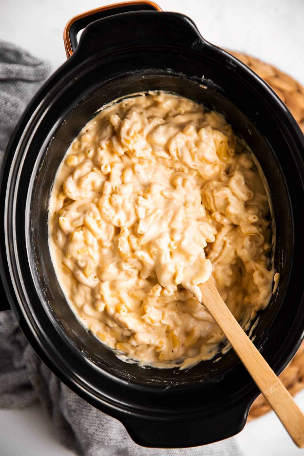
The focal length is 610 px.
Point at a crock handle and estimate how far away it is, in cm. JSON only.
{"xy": [187, 429], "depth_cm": 50.3}
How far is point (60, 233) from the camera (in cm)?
55.0
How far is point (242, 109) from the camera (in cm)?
52.4
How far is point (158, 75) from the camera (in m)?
0.54
